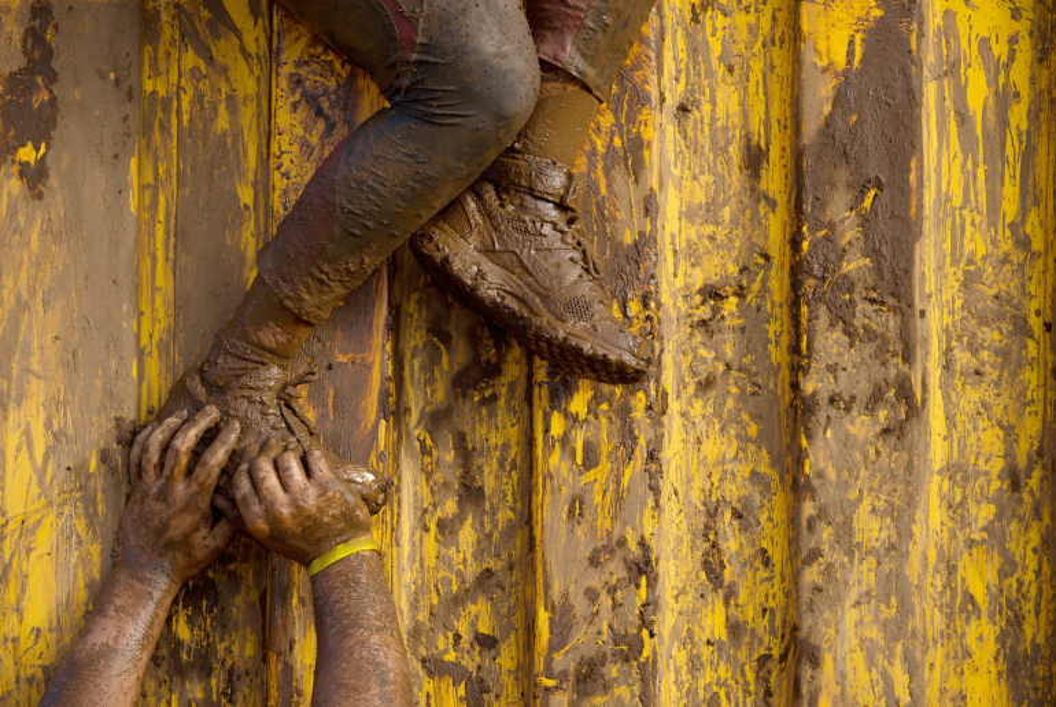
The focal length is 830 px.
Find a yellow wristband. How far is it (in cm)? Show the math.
Location: (342, 553)
Endpoints: (309, 567), (373, 540)
Size in pixels = √((373 - 309)² + (567 - 540)²) = 69 px
Physical size ≈ 7.1 cm
Distance from the camera = focal length × physical size / size in pixels = 830 × 7.1 / 69 = 85.4 cm
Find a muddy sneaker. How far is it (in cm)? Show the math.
Location: (532, 268)
Endpoints: (466, 191), (626, 380)
Size in pixels = √((626 - 466)² + (380 - 191)²) = 248 px
Physical size ≈ 25.0 cm
Distance from the camera = focal length × physical size / size in pixels = 830 × 25.0 / 248 = 83.7 cm
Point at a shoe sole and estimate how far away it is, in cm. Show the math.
Location: (519, 310)
Endpoints: (412, 239), (637, 382)
Size in pixels = √((637 - 412)² + (382 - 239)²) = 267 px
Physical size ≈ 26.7 cm
Distance from the camera = focal length × physical size / size in pixels = 830 × 26.7 / 267 = 83.0 cm
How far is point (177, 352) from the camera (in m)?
0.92
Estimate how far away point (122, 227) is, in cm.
91.2
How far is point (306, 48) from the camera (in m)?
0.89
